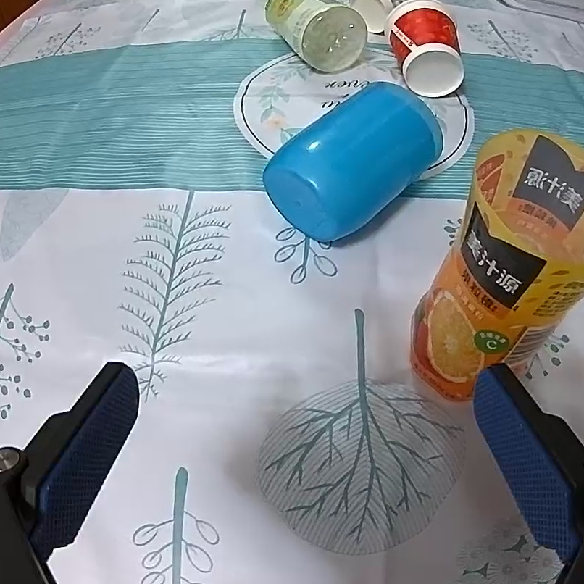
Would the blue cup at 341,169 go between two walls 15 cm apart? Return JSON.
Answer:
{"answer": true}
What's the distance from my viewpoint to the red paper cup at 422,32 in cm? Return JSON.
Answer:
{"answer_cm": 33.6}
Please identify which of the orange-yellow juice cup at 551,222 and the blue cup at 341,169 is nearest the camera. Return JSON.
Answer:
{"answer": "orange-yellow juice cup"}
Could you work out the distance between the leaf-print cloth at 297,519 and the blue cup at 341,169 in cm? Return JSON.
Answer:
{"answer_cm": 17.7}
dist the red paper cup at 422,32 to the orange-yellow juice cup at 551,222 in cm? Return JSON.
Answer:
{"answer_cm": 24.4}
